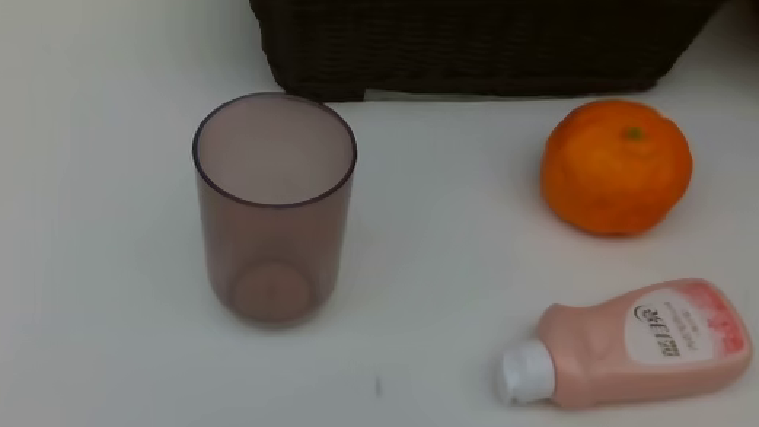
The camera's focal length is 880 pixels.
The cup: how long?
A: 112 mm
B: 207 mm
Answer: A
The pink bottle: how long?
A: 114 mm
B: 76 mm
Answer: A
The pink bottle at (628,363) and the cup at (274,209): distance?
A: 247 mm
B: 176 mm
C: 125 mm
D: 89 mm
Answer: B
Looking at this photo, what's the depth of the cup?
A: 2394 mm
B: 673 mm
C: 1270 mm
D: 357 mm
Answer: D
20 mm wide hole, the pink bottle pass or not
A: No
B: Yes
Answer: A
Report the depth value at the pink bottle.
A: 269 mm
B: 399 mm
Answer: B
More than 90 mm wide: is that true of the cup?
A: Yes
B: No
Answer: B
